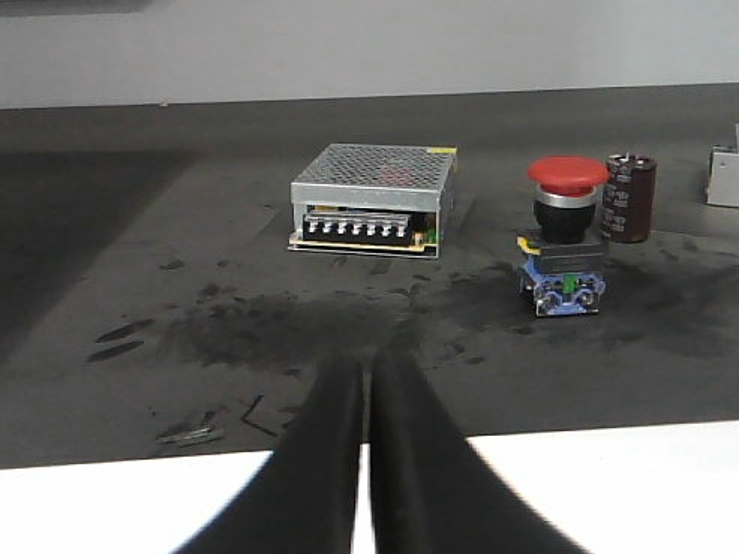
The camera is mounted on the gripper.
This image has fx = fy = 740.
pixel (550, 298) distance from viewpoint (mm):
383
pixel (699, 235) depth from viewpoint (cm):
48.3
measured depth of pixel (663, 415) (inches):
12.1
